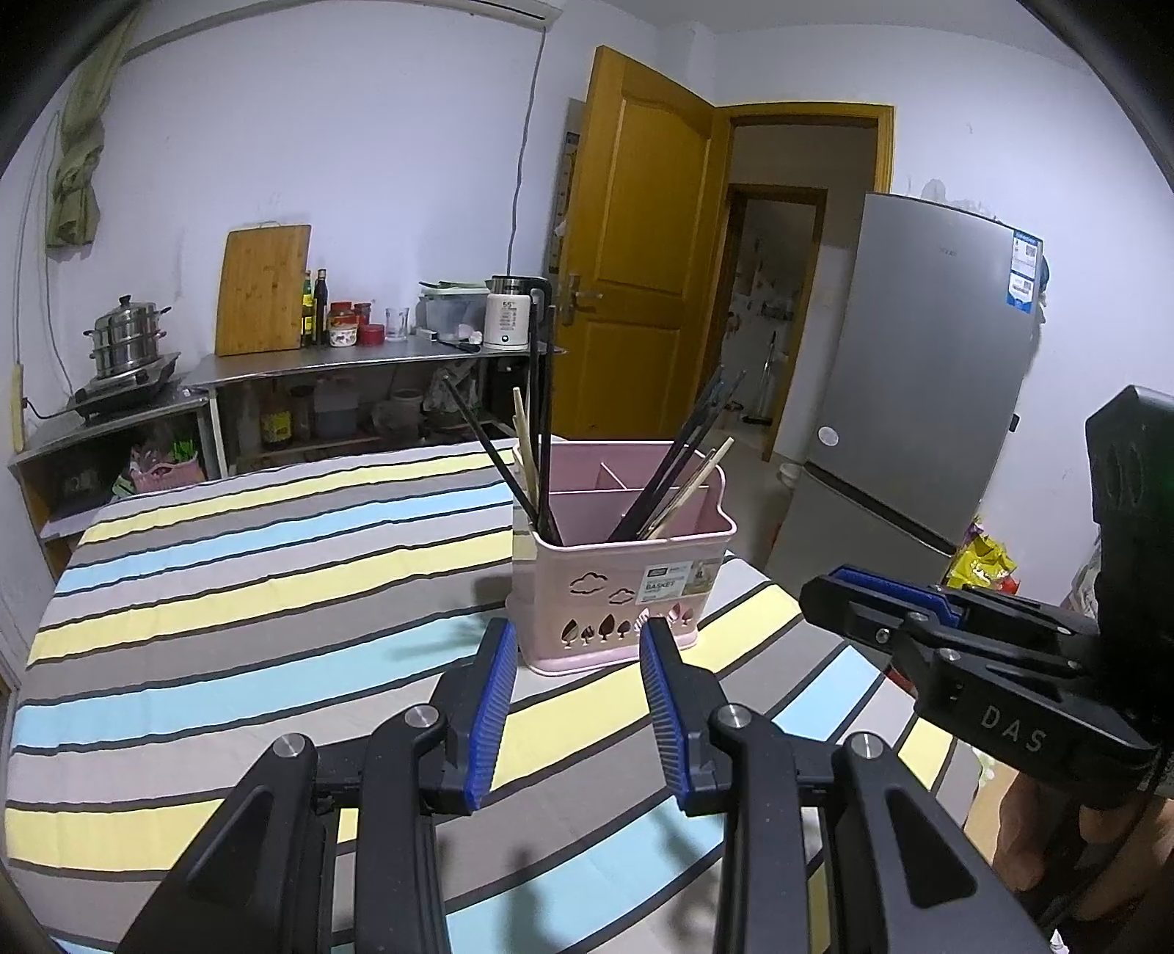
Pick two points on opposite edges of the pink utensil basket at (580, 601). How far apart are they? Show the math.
Physical size ~ 17.2 cm
Opposite edges: (621, 442), (621, 662)
Size in the image = 662 - 442 = 220 px
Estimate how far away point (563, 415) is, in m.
1.705
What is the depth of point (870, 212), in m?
0.756
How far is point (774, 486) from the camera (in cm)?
265.0
